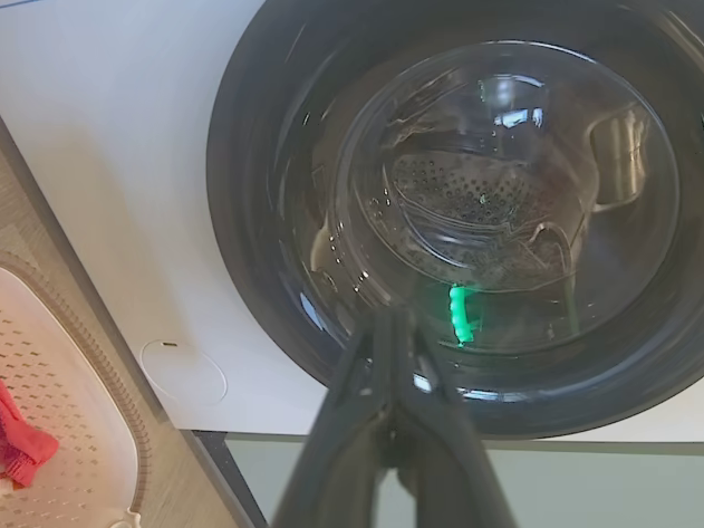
depth check: pixel 649,190 vs the basket near 64,449, which is farther

the basket near 64,449

depth check: pixel 302,333 vs pixel 637,205, which is farther

pixel 302,333

depth check: pixel 386,95 vs pixel 604,432, which is farther

pixel 604,432

